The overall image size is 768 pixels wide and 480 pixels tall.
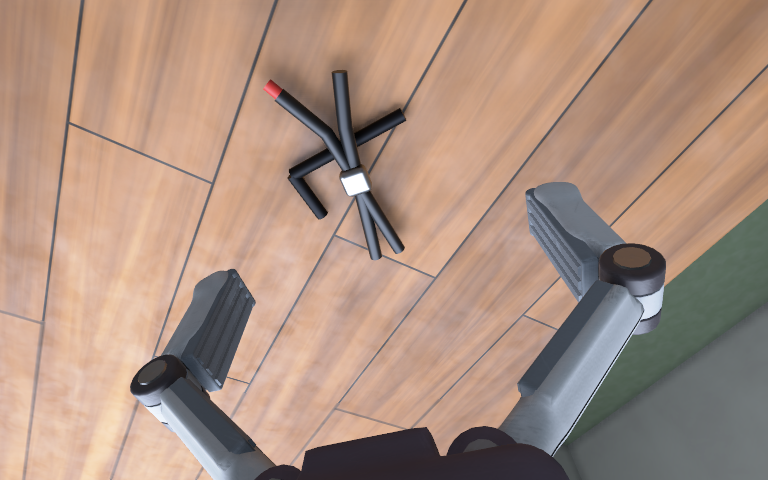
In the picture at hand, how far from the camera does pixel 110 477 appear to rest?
25.46 inches

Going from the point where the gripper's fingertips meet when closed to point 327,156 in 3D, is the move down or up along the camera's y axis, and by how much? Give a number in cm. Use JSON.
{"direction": "up", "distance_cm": 7.4}

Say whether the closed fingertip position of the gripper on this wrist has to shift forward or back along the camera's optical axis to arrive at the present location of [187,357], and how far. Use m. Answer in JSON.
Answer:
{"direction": "back", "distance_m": 0.027}

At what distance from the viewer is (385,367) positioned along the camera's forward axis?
1.700ft

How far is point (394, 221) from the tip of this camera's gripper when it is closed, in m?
0.27

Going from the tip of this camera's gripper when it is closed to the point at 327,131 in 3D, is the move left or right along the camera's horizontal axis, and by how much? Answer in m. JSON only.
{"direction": "left", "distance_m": 0.044}

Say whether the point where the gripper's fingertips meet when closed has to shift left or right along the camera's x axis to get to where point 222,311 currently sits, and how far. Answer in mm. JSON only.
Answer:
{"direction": "left", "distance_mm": 45}

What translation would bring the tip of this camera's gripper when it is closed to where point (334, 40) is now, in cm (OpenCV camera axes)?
(-3.6, -15.3, 17.9)

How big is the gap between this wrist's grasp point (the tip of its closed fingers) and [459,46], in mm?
245

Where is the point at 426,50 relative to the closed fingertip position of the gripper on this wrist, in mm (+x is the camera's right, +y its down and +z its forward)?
(34, -148, 184)

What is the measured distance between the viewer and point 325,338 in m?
0.49

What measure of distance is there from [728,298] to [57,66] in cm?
199.9

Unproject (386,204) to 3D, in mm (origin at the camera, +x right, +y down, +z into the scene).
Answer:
(2, -34, 388)

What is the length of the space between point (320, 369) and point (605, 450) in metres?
1.94

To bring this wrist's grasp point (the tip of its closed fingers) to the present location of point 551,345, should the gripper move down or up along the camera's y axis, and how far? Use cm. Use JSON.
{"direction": "down", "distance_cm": 1.7}

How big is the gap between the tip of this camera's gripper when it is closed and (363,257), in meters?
0.29

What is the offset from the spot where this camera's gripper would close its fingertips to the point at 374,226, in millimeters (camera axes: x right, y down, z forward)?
(-8, -15, 249)

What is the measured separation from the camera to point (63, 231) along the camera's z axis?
394mm

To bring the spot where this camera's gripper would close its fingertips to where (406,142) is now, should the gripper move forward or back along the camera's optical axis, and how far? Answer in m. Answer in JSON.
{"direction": "forward", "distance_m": 0.225}

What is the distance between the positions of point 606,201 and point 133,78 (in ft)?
1.40
